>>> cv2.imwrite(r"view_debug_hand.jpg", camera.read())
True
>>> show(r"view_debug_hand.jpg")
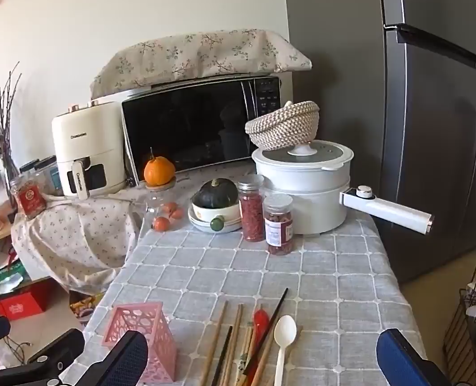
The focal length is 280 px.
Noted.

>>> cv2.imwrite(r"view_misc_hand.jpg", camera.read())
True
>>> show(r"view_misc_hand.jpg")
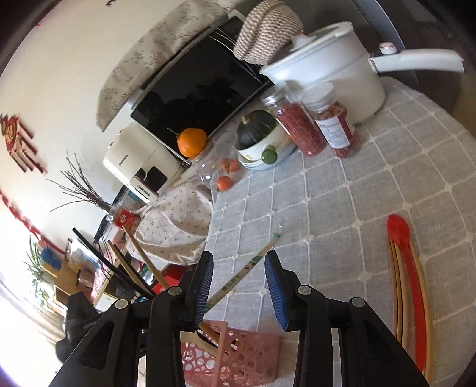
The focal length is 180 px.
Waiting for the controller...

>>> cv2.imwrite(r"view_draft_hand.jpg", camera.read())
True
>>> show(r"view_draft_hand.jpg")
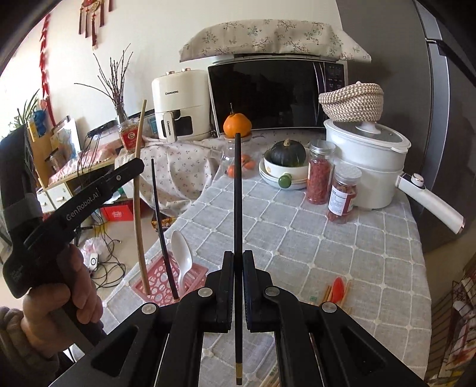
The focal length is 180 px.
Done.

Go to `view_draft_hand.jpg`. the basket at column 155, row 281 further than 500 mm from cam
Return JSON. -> {"result": false}
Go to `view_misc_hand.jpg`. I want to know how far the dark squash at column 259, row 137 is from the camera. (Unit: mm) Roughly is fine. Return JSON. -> {"result_mm": 373}
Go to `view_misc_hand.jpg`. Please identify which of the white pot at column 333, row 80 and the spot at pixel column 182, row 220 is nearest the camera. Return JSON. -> {"result": "white pot at column 333, row 80"}
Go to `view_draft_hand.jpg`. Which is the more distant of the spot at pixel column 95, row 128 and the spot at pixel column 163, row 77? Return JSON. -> {"result": "spot at pixel column 95, row 128"}
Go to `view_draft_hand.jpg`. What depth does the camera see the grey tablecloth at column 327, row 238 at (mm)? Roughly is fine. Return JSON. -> {"result_mm": 338}
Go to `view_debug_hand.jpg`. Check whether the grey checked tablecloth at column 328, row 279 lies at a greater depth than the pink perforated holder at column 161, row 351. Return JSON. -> {"result": true}
